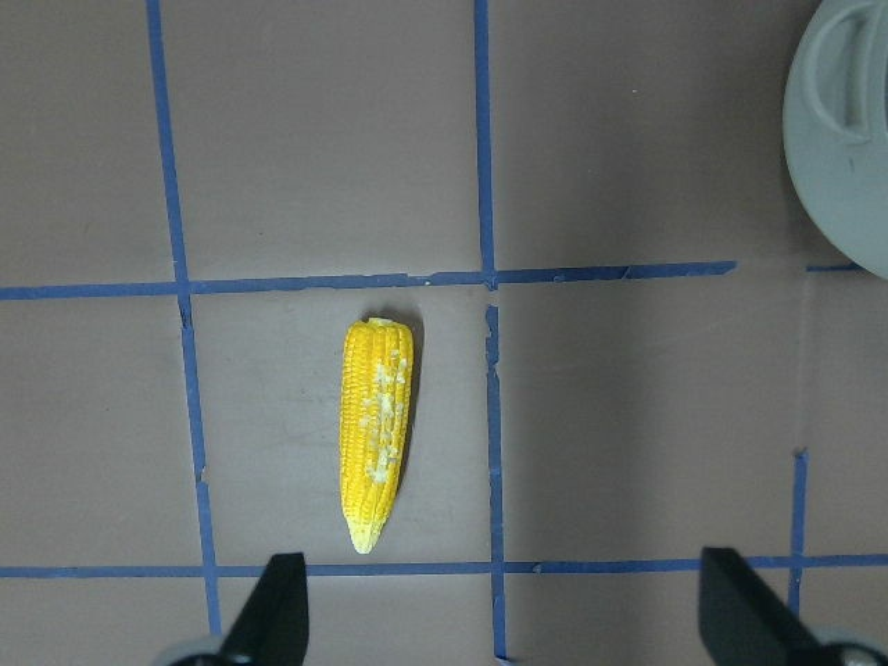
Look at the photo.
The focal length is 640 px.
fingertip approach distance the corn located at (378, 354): 297 mm
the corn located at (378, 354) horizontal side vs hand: Left
